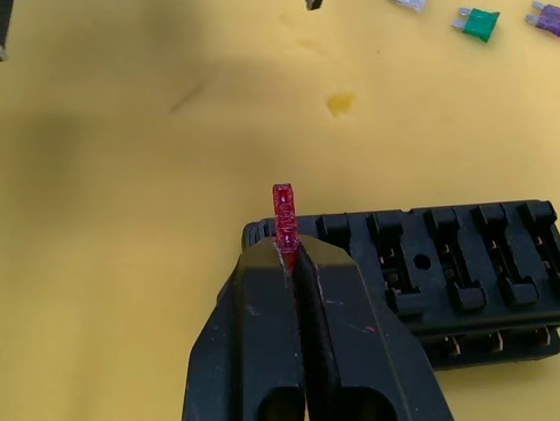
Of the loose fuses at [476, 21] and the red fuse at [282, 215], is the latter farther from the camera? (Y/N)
N

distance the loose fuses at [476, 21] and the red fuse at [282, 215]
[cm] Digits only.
15.6

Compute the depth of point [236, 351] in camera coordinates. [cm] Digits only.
6.4

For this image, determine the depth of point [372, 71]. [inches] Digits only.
7.5

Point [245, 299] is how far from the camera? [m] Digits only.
0.070

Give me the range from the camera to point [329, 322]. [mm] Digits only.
67

